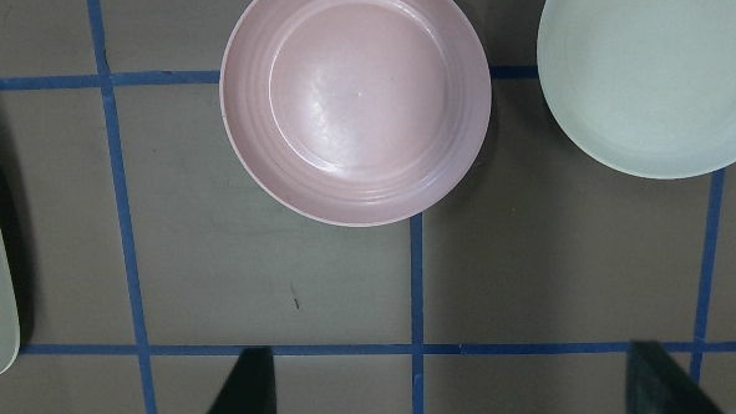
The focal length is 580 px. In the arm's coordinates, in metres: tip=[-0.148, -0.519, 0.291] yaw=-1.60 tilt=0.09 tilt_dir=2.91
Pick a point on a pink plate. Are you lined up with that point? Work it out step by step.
Pink plate: pixel (355, 87)
Going straight down, the gripper lands at: (426, 144)
Offset right in the image ≈ -0.054 m
Offset up in the image ≈ 0.045 m
Image right, in the arm's axes = (cos(yaw), sin(yaw)) = (cos(-1.60), sin(-1.60)) = (-0.029, -1.000)
Image up, in the arm's axes = (-sin(yaw), cos(yaw)) = (1.000, -0.029)
Move = offset right × image right + offset up × image up = -0.054 × (-0.029, -1.000) + 0.045 × (1.000, -0.029) = (0.047, 0.053) m
Goal = tip + move = (-0.148, -0.519) + (0.047, 0.053) = (-0.101, -0.466) m
Distance to move = √(0.047² + 0.053²) = 0.071 m
Lined up (within 0.02 m)? 0.071 ≥ 0.02, so no
